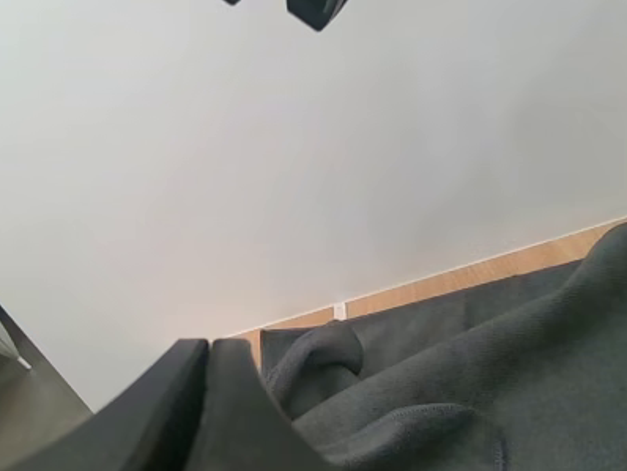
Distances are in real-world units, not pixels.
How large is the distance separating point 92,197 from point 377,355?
0.291 meters

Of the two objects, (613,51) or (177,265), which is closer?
(613,51)

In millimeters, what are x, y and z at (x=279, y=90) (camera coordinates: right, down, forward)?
(-28, -117, 487)

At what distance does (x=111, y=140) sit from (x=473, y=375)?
1.138 ft

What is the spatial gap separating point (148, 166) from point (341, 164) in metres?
0.168

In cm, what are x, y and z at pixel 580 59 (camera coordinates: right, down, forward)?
(20.0, -13.3, 46.4)

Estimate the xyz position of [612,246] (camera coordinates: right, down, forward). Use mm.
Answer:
(225, 8, 475)

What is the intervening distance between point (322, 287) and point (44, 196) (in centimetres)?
27.4

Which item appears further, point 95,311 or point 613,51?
point 95,311

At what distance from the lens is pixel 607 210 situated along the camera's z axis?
0.534m

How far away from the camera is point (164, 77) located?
1.587 feet

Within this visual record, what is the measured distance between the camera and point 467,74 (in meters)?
0.474

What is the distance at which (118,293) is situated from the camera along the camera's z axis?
2.004 feet

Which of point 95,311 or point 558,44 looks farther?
point 95,311

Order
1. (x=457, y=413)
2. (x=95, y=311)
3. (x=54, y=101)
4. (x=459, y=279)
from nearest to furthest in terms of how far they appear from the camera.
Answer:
(x=457, y=413) → (x=54, y=101) → (x=459, y=279) → (x=95, y=311)

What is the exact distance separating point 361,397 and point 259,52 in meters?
0.273

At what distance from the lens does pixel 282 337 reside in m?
0.567

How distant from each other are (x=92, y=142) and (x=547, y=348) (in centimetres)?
39.7

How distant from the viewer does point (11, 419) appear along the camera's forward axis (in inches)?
83.83

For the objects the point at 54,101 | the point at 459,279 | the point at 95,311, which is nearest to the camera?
the point at 54,101

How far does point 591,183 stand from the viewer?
0.522 metres

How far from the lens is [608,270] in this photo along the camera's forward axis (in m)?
0.466

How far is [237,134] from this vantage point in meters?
0.510
